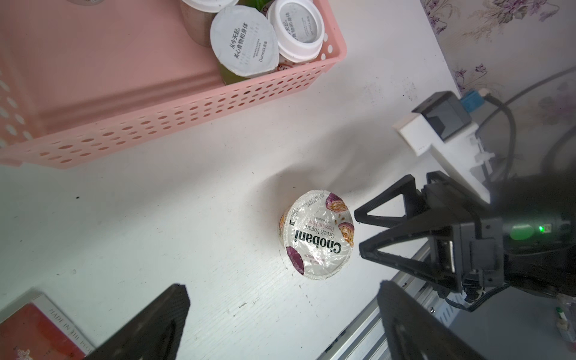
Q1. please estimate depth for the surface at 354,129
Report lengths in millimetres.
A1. Roughly 344 mm.

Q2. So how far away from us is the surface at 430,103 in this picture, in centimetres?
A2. Roughly 17.9 cm.

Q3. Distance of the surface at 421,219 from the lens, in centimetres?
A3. Roughly 18.9 cm.

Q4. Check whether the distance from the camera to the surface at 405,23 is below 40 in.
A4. Yes.

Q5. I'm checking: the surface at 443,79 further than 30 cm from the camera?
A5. Yes.

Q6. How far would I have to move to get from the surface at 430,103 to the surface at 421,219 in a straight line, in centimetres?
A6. Roughly 9.8 cm.

